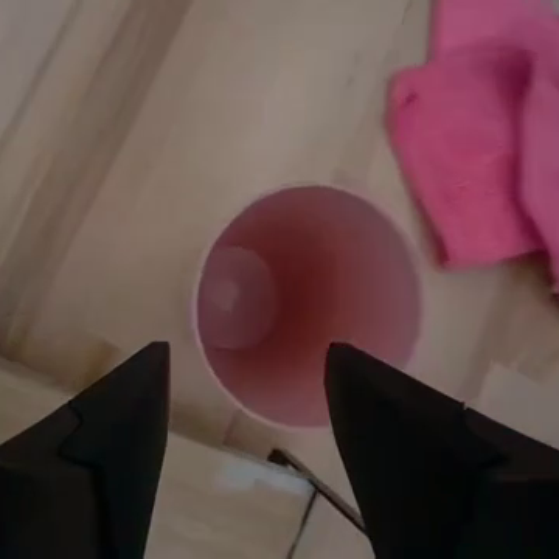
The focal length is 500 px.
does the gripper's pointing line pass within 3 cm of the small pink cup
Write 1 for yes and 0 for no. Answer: 0
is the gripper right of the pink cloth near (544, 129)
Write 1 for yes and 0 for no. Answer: 0
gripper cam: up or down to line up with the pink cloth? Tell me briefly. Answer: Go up to aim at the pink cloth.
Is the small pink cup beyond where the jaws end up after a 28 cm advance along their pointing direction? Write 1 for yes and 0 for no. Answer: 0
